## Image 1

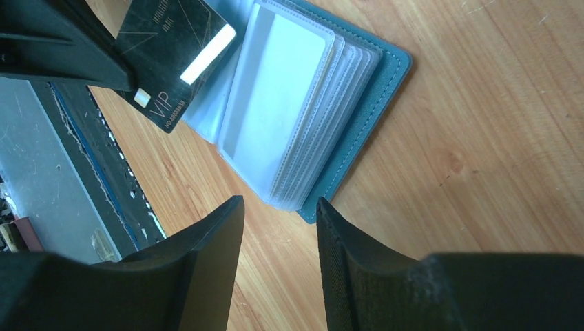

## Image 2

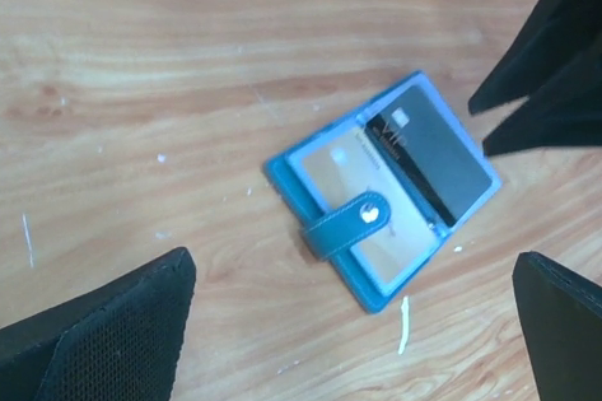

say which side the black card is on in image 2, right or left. right
